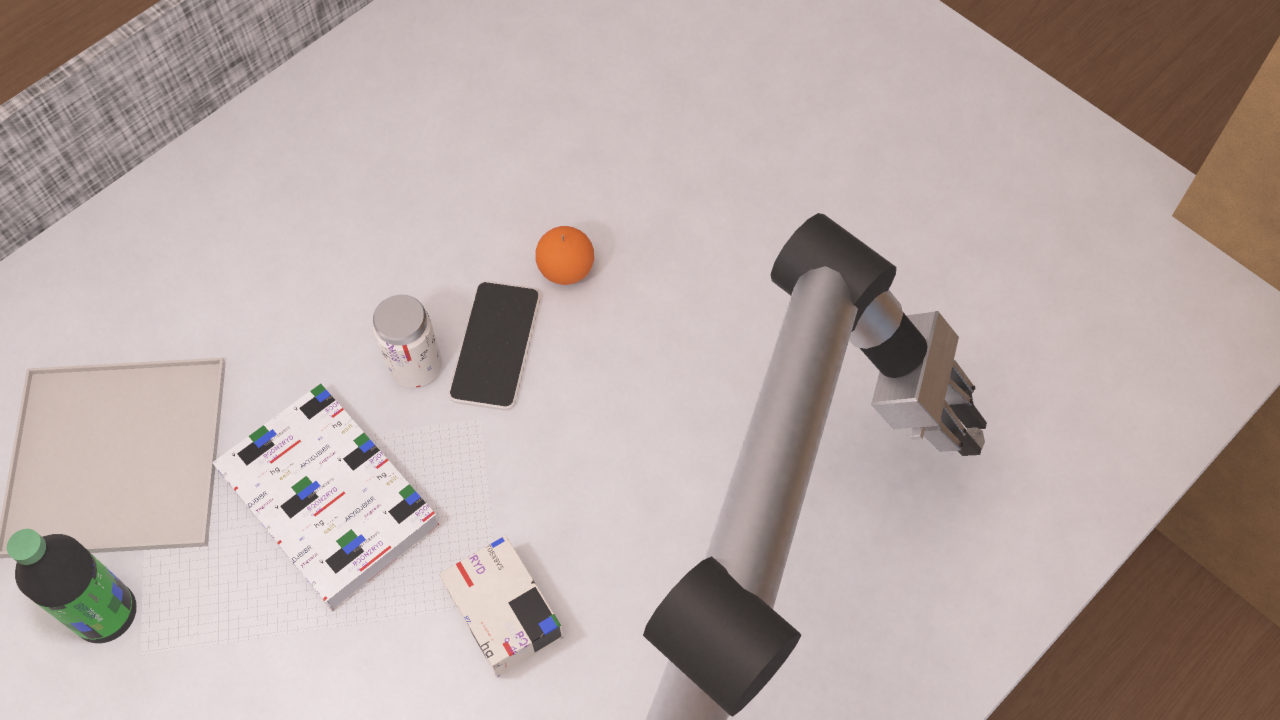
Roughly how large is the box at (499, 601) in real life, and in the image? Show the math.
True span ~ 11.9 cm
Edge pixels: (472, 554), (531, 656)
Span in pixels = sqrt((531 - 472)**2 + (656 - 554)**2) = 118 px
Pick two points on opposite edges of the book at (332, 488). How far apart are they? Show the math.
True span ~ 14.0 cm
Edge pixels: (273, 537), (379, 451)
Span in pixels = sqrt((379 - 273)**2 + (537 - 451)**2) = 136 px
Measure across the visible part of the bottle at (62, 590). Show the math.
True span ~ 6.7 cm
Edge pixels: (46, 611), (92, 554)
Span in pixels = sqrt((92 - 46)**2 + (611 - 554)**2) = 73 px
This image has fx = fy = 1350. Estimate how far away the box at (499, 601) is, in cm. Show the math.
Distance = focal length * true span / span in pixels = 1350 * 11.9 / 118 = 136.1 cm
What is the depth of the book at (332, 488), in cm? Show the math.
Distance = focal length * true span / span in pixels = 1350 * 14.0 / 136 = 139.0 cm
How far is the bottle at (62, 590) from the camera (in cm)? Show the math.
Distance = focal length * true span / span in pixels = 1350 * 6.7 / 73 = 123.9 cm
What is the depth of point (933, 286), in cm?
156.9
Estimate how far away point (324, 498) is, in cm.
141.7
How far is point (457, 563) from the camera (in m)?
1.370
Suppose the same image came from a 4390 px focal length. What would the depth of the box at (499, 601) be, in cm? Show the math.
Distance = focal length * true span / span in pixels = 4390 * 11.9 / 118 = 442.7 cm
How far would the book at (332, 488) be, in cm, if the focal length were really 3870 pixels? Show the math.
Distance = focal length * true span / span in pixels = 3870 * 14.0 / 136 = 398.4 cm
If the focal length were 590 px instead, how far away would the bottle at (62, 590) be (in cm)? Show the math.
Distance = focal length * true span / span in pixels = 590 * 6.7 / 73 = 54.2 cm
